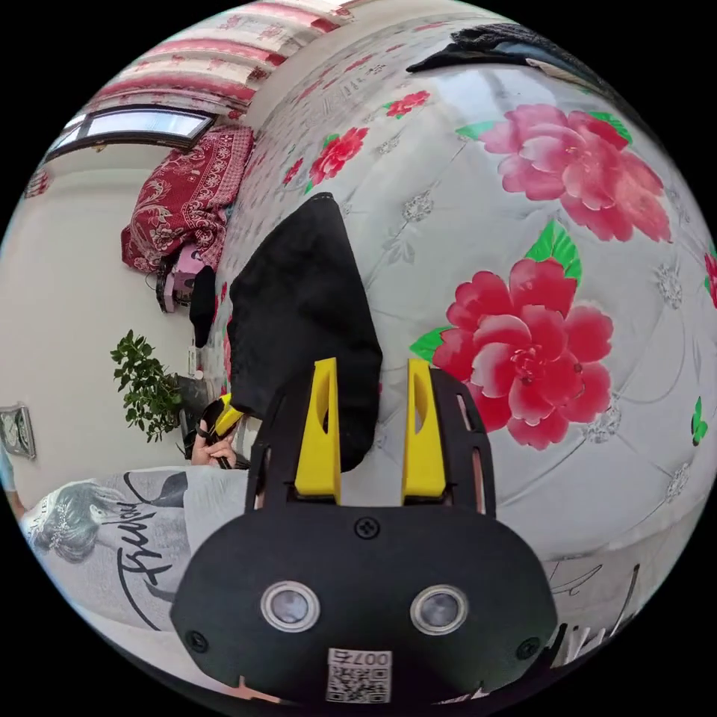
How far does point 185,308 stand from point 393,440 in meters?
1.414

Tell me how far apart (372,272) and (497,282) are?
0.397ft

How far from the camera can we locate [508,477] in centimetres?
11.4

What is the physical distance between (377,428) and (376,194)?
0.259 m

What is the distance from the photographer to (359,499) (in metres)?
0.210

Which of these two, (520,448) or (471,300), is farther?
(471,300)

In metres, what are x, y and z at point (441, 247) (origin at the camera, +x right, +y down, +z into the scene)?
(0.069, -0.100, 0.151)

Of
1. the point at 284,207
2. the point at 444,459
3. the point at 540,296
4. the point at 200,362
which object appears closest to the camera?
the point at 444,459

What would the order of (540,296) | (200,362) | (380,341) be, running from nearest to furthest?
(540,296) → (380,341) → (200,362)

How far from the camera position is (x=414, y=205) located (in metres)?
0.164

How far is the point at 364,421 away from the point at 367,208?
0.774 ft

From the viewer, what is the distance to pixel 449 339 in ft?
0.500

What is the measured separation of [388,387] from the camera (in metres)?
0.190

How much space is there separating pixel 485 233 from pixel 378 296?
11.2cm

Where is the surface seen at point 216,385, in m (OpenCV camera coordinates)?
(-0.552, 0.071, 0.698)

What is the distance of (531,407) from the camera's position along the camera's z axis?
0.111 meters

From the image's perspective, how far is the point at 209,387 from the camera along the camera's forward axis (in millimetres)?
785

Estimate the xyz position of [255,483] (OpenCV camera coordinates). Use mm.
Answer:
(-36, 40, 60)

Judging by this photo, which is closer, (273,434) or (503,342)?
(273,434)

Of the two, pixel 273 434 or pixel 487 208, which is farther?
pixel 487 208

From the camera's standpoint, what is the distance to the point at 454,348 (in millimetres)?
150

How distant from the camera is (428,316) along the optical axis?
0.537ft
